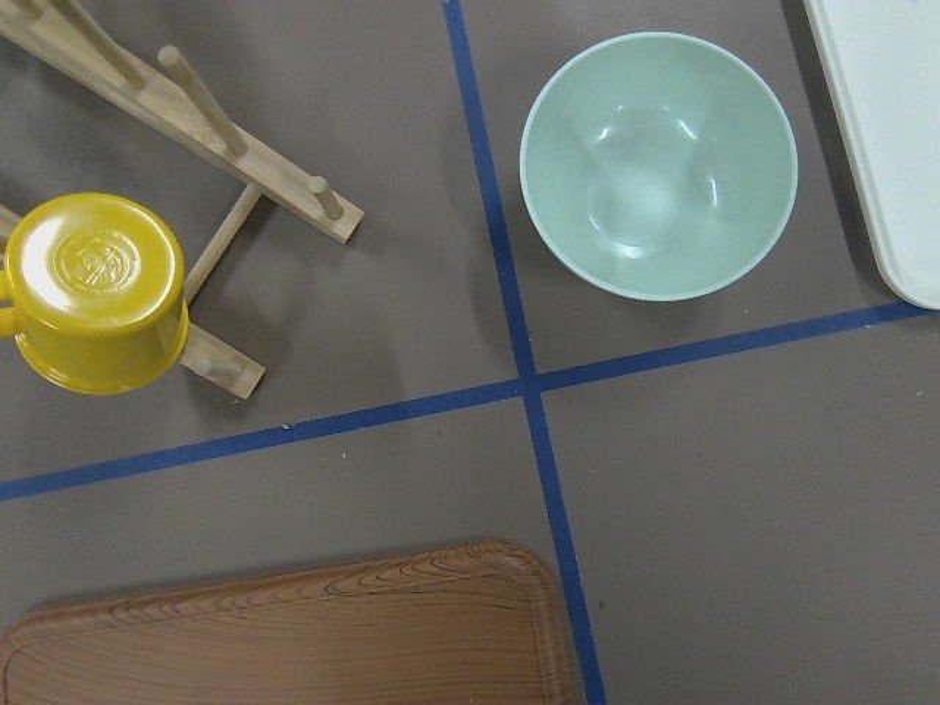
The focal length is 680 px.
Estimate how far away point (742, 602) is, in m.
0.368
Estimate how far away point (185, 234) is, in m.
0.387
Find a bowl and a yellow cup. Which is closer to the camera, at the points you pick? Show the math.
Bowl: pixel (660, 165), depth ≈ 37.2 cm
Yellow cup: pixel (93, 291), depth ≈ 27.6 cm
Compare the depths: 27.6 < 37.2
Closer to the camera: yellow cup
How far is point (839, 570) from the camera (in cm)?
36.9
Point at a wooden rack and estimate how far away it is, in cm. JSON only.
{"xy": [248, 147], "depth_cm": 35.6}
